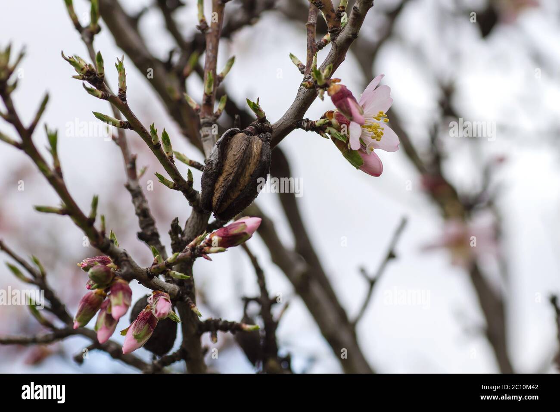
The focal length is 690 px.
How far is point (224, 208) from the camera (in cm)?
23.3
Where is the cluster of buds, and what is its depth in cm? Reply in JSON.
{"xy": [98, 296], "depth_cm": 21.3}
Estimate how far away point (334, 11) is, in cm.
23.8
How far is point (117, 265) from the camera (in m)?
0.20
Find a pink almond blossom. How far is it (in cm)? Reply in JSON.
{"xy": [368, 124], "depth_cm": 24.7}
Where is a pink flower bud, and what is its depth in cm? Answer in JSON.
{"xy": [234, 232], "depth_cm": 22.0}
